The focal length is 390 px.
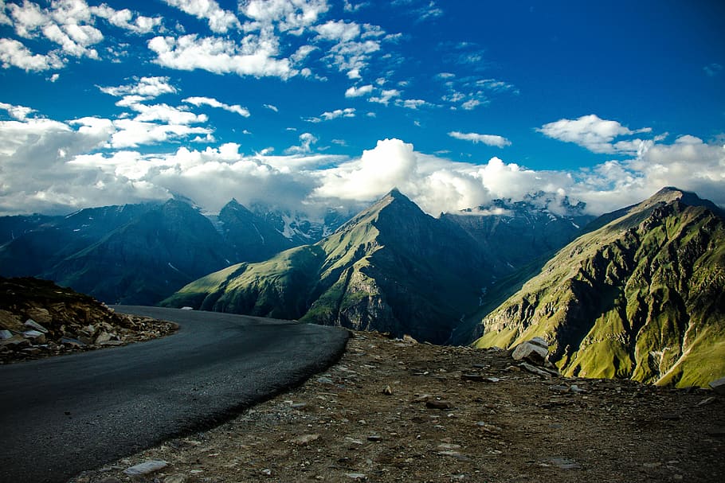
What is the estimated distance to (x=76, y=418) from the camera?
9.49m

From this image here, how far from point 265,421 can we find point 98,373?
8.98 m

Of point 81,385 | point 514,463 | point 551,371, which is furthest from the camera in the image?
point 551,371

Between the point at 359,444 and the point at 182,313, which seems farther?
the point at 182,313

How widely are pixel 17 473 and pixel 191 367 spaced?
10.0 meters

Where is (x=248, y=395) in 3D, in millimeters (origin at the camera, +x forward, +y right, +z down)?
(11930, -3454, 4678)

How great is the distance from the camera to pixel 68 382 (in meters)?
13.3

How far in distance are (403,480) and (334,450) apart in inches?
74.2

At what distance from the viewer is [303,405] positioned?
446 inches

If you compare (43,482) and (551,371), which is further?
(551,371)

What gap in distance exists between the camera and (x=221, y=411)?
33.8 ft

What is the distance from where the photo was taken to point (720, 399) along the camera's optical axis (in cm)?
1020

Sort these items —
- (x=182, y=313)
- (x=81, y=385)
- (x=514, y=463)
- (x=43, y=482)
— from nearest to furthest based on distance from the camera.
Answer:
(x=43, y=482), (x=514, y=463), (x=81, y=385), (x=182, y=313)

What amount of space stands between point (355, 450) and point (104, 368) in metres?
12.8

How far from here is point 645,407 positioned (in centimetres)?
1062

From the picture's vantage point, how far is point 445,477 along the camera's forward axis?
6.85 meters

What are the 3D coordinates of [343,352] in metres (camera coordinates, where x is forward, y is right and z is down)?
(20.53, -0.98, 5.80)

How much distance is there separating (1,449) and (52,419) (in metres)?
2.00

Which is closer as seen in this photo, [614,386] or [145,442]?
[145,442]

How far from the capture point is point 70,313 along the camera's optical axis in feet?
85.7

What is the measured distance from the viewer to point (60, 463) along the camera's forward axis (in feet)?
22.9

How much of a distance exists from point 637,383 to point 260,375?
13319 mm

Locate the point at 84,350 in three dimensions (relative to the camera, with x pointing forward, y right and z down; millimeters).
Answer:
(21453, -15235, 5972)
